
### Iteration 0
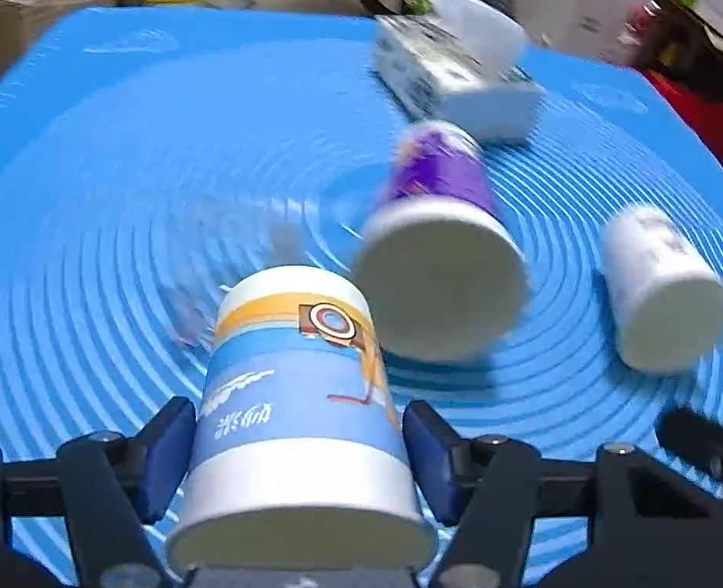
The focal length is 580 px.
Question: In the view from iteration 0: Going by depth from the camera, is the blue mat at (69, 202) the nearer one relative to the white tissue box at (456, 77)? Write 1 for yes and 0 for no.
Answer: 1

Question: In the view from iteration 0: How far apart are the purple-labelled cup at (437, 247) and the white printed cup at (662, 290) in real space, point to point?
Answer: Straight line: 11.8cm.


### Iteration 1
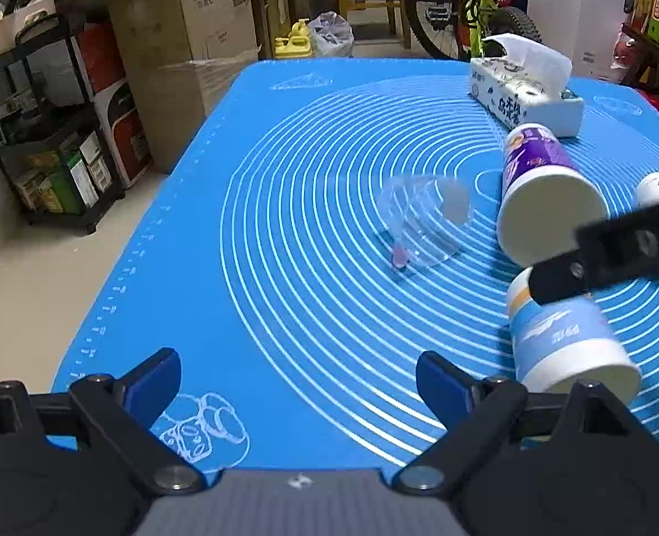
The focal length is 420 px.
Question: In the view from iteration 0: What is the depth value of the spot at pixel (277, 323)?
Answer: The camera is 14.3cm from the spot at pixel (277, 323).

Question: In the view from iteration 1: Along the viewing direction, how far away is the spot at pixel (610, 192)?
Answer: Depth: 34.2cm.

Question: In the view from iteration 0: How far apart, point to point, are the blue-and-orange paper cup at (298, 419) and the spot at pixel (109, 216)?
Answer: My estimate is 24.3cm.

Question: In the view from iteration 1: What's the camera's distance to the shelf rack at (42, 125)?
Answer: Looks like 80.3cm.

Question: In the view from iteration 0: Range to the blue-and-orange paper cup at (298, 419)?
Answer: Looks like 11.5cm.

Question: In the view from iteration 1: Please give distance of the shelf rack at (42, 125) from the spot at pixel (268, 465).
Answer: My estimate is 100.4cm.

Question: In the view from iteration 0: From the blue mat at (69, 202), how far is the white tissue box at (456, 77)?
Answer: Looks like 27.1cm.

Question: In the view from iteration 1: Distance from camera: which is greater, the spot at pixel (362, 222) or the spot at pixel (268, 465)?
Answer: The spot at pixel (362, 222) sits farther back.

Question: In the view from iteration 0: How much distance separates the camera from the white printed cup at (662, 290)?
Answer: That's 25.3cm.

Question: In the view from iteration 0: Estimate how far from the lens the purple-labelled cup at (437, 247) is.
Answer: 23.2cm or so.

